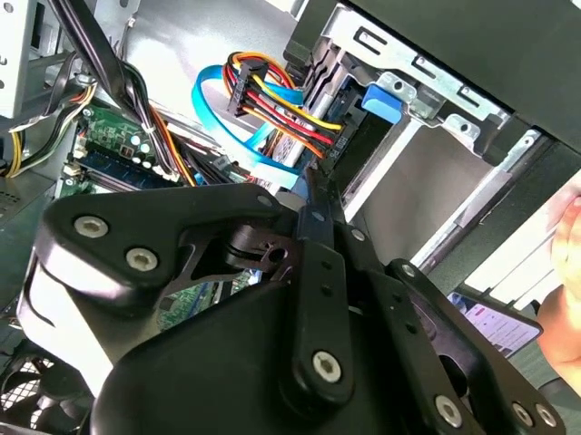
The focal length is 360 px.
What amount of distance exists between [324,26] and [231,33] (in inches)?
7.04

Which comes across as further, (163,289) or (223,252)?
(223,252)

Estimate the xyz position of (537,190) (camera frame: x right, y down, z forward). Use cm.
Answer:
(10.6, -1.1, 15.2)

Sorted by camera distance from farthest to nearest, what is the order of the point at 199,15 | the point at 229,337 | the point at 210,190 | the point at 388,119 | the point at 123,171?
the point at 123,171 > the point at 199,15 > the point at 388,119 > the point at 210,190 > the point at 229,337

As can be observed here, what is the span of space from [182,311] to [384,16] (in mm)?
376

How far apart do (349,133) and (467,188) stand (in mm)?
73

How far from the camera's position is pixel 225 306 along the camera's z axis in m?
0.08

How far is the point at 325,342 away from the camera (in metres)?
0.07

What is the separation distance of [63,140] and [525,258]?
477mm

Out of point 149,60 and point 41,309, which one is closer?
point 41,309

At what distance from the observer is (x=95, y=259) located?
66mm

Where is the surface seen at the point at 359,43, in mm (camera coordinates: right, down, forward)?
(25, -62, 128)

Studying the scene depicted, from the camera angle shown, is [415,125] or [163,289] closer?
[163,289]

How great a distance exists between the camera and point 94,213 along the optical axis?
0.249 ft

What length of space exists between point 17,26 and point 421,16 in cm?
14.6

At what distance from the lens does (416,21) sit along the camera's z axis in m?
0.12

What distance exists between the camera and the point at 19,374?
12.71 inches

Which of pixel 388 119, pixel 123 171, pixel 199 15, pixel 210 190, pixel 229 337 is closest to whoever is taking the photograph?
pixel 229 337

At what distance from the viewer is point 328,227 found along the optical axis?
0.395 ft

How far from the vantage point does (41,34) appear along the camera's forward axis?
0.27m

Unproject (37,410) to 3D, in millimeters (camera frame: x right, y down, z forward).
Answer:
(-221, 171, 312)

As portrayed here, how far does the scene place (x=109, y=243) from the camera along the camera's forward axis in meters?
0.07

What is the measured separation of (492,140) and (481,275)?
12.02 inches
